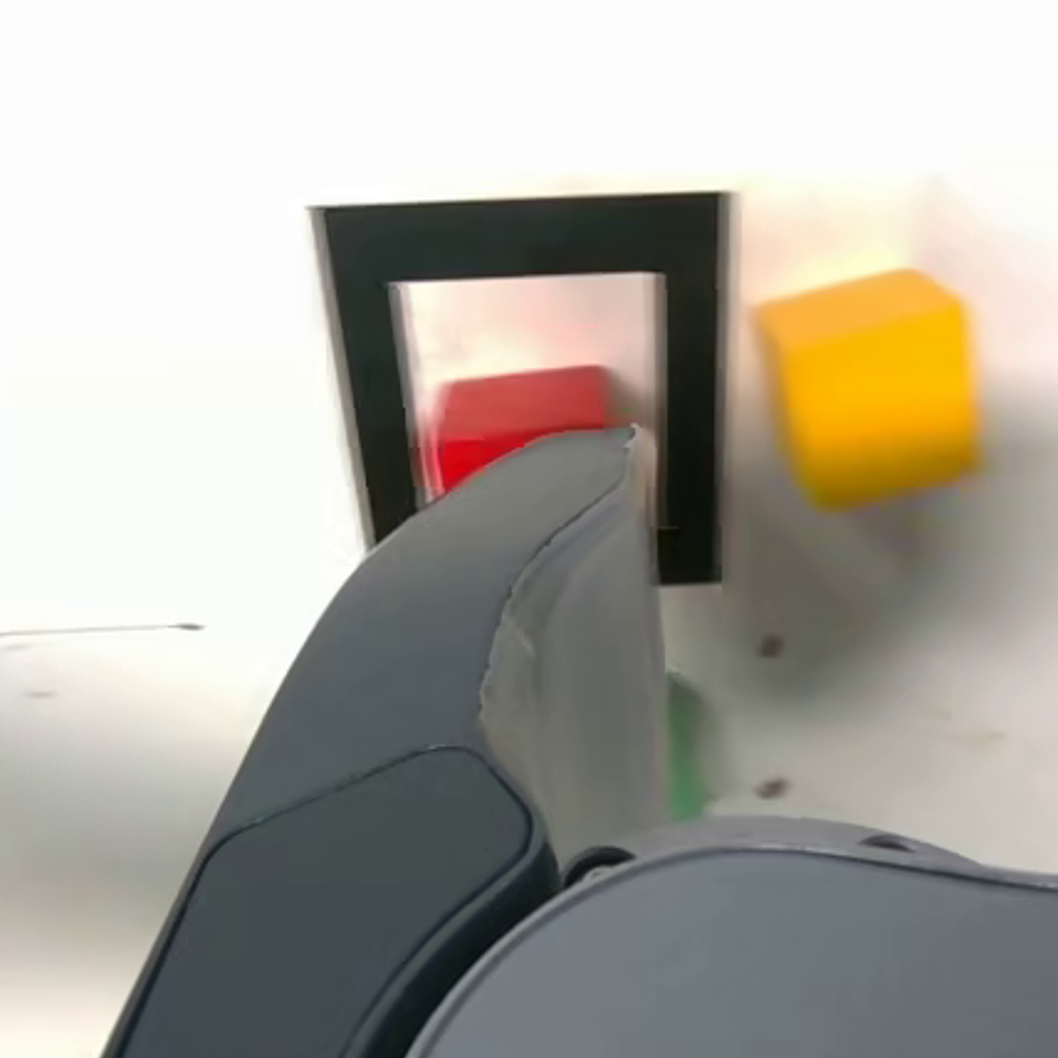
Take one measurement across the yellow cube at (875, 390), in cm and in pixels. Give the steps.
Real span ≈ 5.3 cm
Edges: (855, 279), (895, 496)
Span in pixels = sqrt((895 - 855)^2 + (496 - 279)^2) = 221 px
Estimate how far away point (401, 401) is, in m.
0.242
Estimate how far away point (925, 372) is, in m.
0.207
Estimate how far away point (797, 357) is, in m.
0.206
